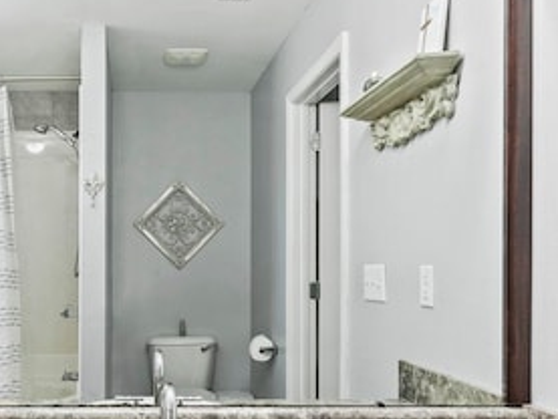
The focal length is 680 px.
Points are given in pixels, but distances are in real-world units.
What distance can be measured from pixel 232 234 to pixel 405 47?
21.1 inches

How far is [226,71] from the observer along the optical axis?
1.46 meters

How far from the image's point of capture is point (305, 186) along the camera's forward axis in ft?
4.87

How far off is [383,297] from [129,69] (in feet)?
2.35

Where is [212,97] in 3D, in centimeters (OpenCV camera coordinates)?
(-14, -23, 144)

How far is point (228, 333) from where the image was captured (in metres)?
1.42

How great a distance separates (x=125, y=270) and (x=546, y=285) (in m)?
0.82

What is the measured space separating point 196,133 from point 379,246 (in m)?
0.46

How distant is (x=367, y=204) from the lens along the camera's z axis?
151 cm

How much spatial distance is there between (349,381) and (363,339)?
0.31ft

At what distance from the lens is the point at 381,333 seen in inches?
57.9

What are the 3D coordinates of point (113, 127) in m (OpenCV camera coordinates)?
(-0.34, -0.17, 1.39)

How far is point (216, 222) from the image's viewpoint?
1421 mm

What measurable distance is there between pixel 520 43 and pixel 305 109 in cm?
42

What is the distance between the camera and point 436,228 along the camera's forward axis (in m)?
1.50

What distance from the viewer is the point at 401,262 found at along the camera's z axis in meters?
1.50

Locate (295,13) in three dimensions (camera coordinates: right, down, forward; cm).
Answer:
(2, -40, 147)

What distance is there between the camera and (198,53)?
1.45 meters
